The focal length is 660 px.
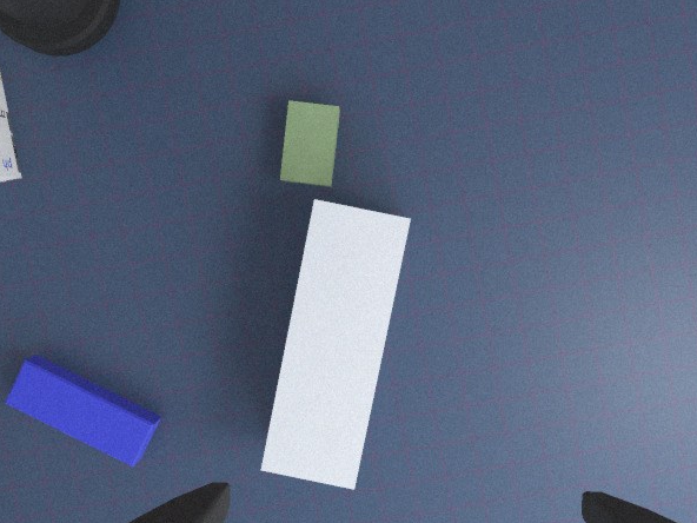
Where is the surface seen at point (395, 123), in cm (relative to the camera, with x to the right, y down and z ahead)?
(3.3, -9.7, 46.5)

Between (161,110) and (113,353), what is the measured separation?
17.9 centimetres

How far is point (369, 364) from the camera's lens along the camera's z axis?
420 mm

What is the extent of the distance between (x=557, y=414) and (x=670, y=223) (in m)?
0.16

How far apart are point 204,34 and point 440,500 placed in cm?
37.3

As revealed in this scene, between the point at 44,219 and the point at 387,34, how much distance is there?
0.28 meters

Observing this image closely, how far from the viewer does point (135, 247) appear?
0.47m

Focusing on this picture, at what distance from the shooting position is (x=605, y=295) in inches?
18.53

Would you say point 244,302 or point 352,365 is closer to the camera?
point 352,365

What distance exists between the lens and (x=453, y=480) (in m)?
0.48

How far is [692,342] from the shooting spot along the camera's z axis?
47.2 centimetres

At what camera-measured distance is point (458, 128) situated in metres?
0.46

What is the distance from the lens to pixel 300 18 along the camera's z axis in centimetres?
46.1

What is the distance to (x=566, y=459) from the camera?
1.573 feet

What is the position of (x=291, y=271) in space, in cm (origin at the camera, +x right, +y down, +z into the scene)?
(-4.1, 0.7, 47.3)
